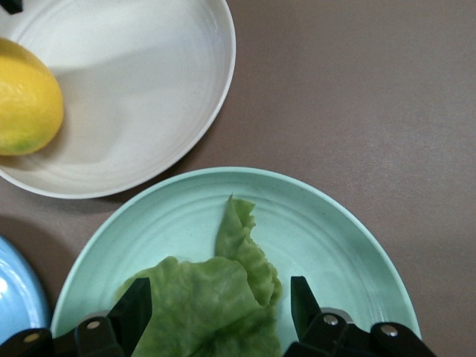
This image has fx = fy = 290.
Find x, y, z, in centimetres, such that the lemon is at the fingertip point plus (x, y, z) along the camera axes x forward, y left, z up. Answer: (-0.4, 10.6, 10.9)
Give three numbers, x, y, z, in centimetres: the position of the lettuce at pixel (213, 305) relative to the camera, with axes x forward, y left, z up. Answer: (15.9, 1.4, -7.0)
